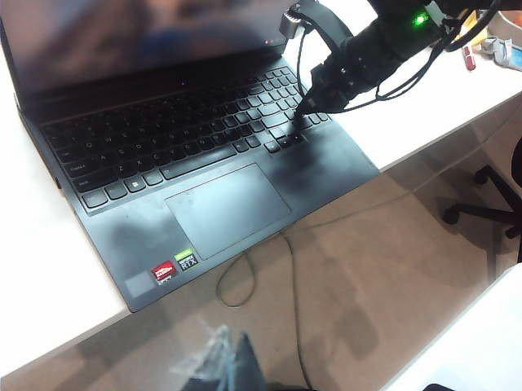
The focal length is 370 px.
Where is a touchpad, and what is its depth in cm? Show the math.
Position in the image: (220, 212)
Endpoints: (213, 179), (245, 237)
Span in pixels = √((245 - 213)² + (237 - 179)²) = 66 px
True span ≈ 7.4 cm
Distance = focal length × true span / span in pixels = 370 × 7.4 / 66 = 41.5 cm
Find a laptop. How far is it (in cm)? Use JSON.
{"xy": [157, 103], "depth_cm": 43.7}
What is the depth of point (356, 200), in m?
1.510
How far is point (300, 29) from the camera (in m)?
0.460
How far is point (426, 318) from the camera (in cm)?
132.4
